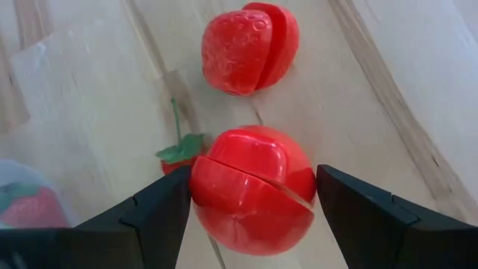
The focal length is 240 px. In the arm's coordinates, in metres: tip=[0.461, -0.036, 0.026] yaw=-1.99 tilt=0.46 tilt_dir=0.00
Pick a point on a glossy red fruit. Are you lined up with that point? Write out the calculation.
Glossy red fruit: at (252, 181)
Where the gripper would land: (261, 174)
Offset right in the picture ≈ -0.001 m
Offset up in the picture ≈ 0.000 m
Picture right, in the arm's axes = (cos(yaw), sin(yaw)) = (cos(-1.99), sin(-1.99)) = (-0.407, -0.913)
Picture up, in the arm's axes = (-sin(yaw), cos(yaw)) = (0.913, -0.407)
Move = offset right * picture right + offset up * picture up = -0.001 * (-0.407, -0.913) + 0.000 * (0.913, -0.407) = (0.000, 0.001) m
Goal = tip + move = (0.461, -0.036) + (0.000, 0.001) = (0.461, -0.035) m
Length of the move = sqrt(0.000^2 + 0.001^2) = 0.001 m
Lined up (within 0.02 m)? 0.001 < 0.02, so yes
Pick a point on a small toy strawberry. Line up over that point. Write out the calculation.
Small toy strawberry: at (178, 156)
Where the gripper would land: (261, 174)
Offset right in the picture ≈ -0.046 m
Offset up in the picture ≈ 0.007 m
Picture right, in the arm's axes = (cos(yaw), sin(yaw)) = (cos(-1.99), sin(-1.99)) = (-0.407, -0.913)
Picture up, in the arm's axes = (-sin(yaw), cos(yaw)) = (0.913, -0.407)
Move = offset right * picture right + offset up * picture up = -0.046 * (-0.407, -0.913) + 0.007 * (0.913, -0.407) = (0.025, 0.039) m
Goal = tip + move = (0.461, -0.036) + (0.025, 0.039) = (0.486, 0.003) m
Length of the move = sqrt(0.025^2 + 0.039^2) = 0.046 m
Lined up already (within 0.02 m)? 0.046 >= 0.02, so no
